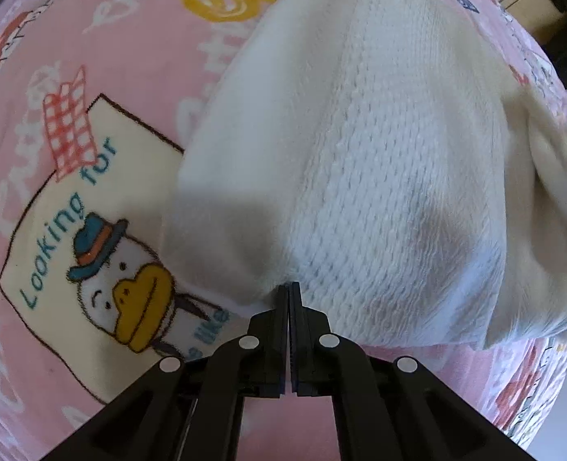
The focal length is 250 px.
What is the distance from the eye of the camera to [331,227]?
0.387 feet

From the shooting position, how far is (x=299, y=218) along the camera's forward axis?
0.116 metres

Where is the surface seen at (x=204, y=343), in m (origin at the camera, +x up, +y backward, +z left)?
(-0.057, -0.116, 0.040)

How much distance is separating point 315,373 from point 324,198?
0.077 meters

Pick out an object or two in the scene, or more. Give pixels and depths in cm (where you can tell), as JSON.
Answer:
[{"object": "white knitted garment", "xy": [365, 163], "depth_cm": 12.0}, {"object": "pink blanket", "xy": [10, 61]}]

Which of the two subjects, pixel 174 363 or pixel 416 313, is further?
pixel 416 313

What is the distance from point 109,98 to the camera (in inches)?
4.47

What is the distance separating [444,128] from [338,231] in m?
0.112

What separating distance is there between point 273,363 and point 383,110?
135 millimetres

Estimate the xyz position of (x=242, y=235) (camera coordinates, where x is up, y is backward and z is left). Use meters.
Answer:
(-0.002, -0.115, 0.019)

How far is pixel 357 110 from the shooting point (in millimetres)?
120

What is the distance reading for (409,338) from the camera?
13.0 cm

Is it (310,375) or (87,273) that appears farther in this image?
(87,273)

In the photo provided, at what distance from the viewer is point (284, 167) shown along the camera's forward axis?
118mm

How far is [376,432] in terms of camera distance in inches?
1.64

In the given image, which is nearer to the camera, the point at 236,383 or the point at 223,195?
the point at 236,383

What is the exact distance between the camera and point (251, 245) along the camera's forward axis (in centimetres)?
11.5

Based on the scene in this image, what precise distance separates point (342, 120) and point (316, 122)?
0.014 meters
